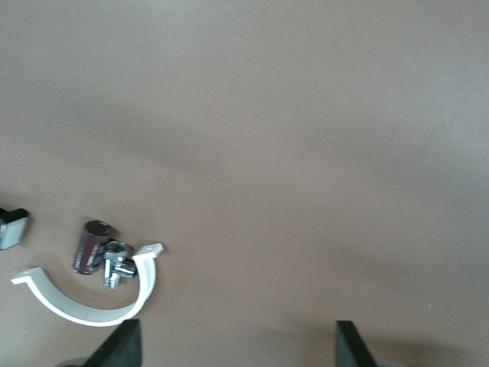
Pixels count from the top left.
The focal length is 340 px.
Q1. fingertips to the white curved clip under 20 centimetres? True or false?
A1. False.

